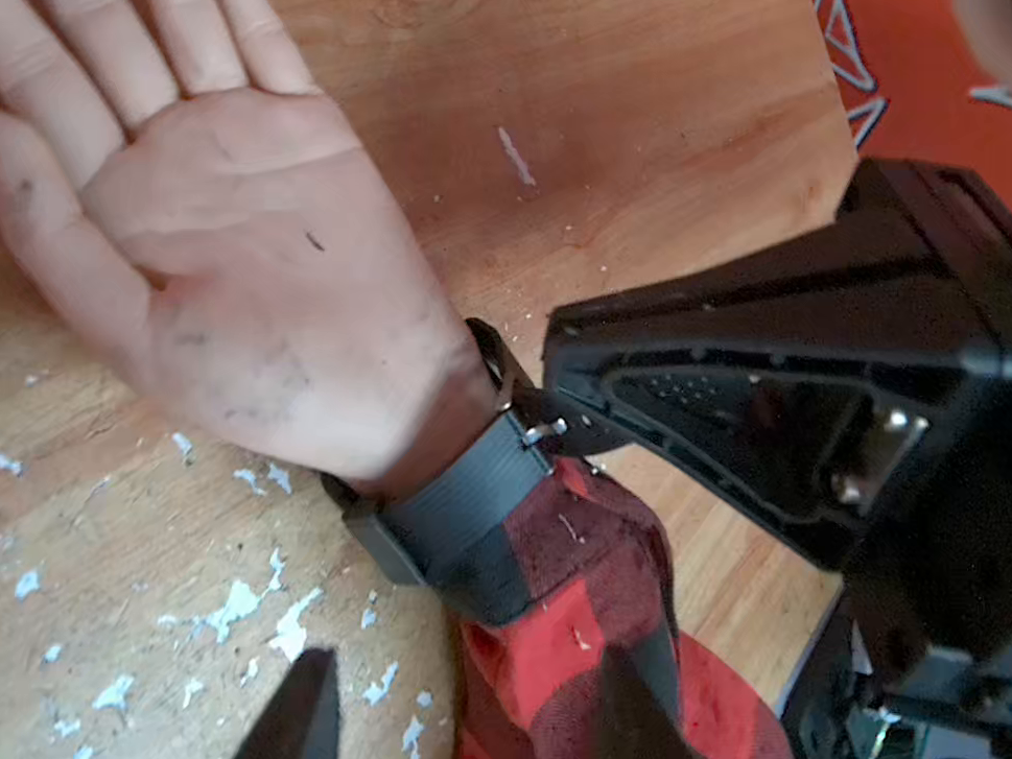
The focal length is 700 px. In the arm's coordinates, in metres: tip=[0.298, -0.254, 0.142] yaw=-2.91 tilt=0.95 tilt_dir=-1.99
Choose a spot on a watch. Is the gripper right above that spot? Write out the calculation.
Watch: at (451, 515)
Spot straight below the gripper: (160, 576)
Error right in the image ~ 0.055 m
Error up in the image ~ 0.015 m
Image right, in the arm's axes = (cos(yaw), sin(yaw)) = (cos(-2.91), sin(-2.91)) = (-0.973, -0.230)
Image up, in the arm's axes = (-sin(yaw), cos(yaw)) = (0.230, -0.973)
Move = error right * image right + error up * image up = 0.055 * (-0.973, -0.230) + 0.015 * (0.230, -0.973) = (-0.050, -0.027) m
New position = tip + move = (0.298, -0.254) + (-0.050, -0.027) = (0.248, -0.281) m
Length of the move = sqrt((-0.050)**2 + (-0.027)**2) = 0.057 m
Lined up (within 0.02 m)? 0.057 >= 0.02, so no
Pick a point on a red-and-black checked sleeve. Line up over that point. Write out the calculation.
Red-and-black checked sleeve: at (577, 656)
Spot straight below the gripper: (160, 576)
Error right in the image ~ 0.093 m
Error up in the image ~ -0.021 m
Image right, in the arm's axes = (cos(yaw), sin(yaw)) = (cos(-2.91), sin(-2.91)) = (-0.973, -0.230)
Image up, in the arm's axes = (-sin(yaw), cos(yaw)) = (0.230, -0.973)
Move = error right * image right + error up * image up = 0.093 * (-0.973, -0.230) + (-0.021) * (0.230, -0.973) = (-0.095, -0.001) m
New position = tip + move = (0.298, -0.254) + (-0.095, -0.001) = (0.203, -0.255) m
Length of the move = sqrt((-0.095)**2 + (-0.001)**2) = 0.095 m
Lined up before the move (within 0.02 m)? 0.095 >= 0.02, so no
